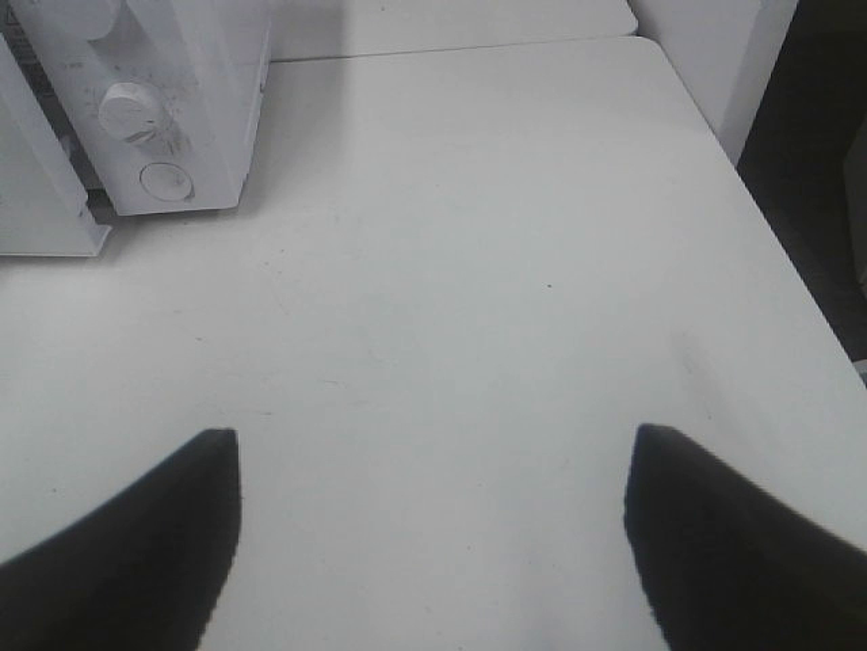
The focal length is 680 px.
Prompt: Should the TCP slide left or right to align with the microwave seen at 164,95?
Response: Left

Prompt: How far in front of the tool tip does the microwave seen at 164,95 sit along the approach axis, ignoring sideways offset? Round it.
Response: ~37 centimeters

